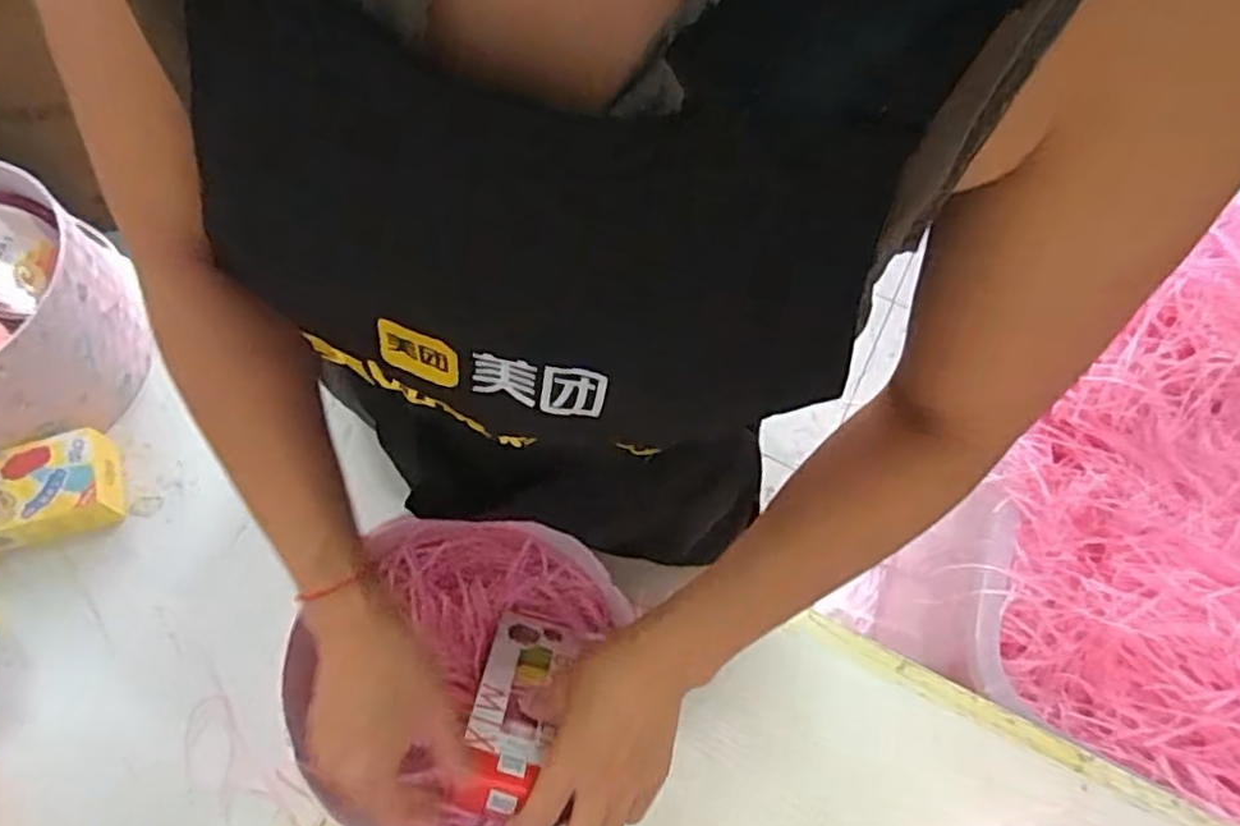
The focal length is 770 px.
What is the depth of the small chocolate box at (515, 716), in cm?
51.7
